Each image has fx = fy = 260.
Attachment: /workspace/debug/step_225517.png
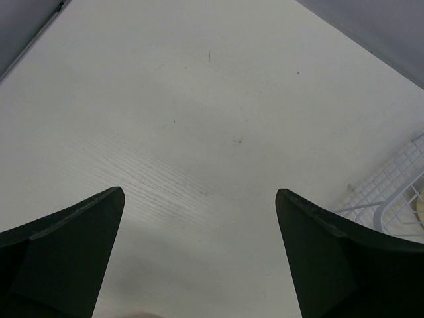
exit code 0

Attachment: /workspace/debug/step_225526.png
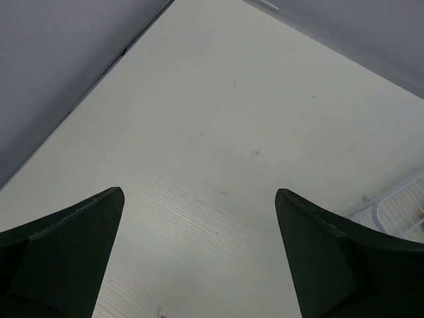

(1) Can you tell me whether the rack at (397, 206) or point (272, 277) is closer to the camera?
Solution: Point (272, 277) is closest.
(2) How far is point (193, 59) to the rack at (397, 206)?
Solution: It comes to 16.9 inches.
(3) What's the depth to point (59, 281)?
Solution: 3.5 inches, roughly.
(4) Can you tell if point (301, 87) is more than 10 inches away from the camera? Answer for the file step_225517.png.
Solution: Yep.
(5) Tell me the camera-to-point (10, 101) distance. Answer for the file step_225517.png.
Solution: Estimated at 11.7 inches.
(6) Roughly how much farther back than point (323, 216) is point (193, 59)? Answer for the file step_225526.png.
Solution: Point (193, 59) is farther by 14.6 inches.
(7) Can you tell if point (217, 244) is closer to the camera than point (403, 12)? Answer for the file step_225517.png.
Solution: Yep.
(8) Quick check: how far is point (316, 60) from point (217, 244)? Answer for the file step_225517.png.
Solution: ~13.2 inches
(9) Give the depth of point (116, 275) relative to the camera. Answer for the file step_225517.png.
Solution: 11.4 inches.
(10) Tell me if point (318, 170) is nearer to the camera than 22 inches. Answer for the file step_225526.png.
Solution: Yep.
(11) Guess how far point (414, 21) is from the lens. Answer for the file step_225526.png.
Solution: 17.4 inches.
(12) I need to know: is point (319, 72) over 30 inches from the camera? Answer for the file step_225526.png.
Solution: Nope.
